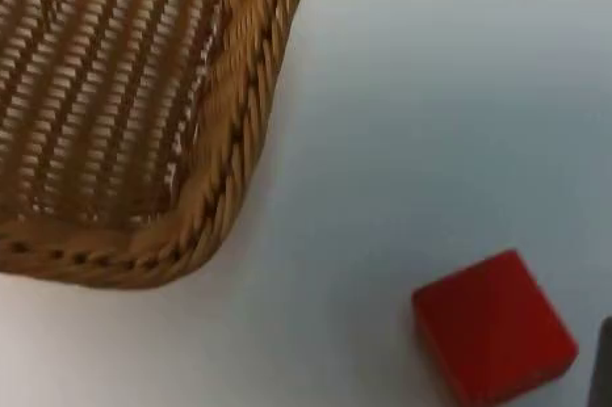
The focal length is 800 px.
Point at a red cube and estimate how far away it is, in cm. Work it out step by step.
Location: (498, 340)
Edge pixels: (464, 270), (524, 391)
Size in pixels = sqrt((524 - 464)^2 + (391 - 270)^2) = 135 px
Actual size ≈ 5.5 cm
Depth = focal length * actual size / size in pixels = 800 * 5.5 / 135 = 32.6 cm
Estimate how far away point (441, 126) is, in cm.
45.5
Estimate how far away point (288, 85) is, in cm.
48.3
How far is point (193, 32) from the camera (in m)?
0.457
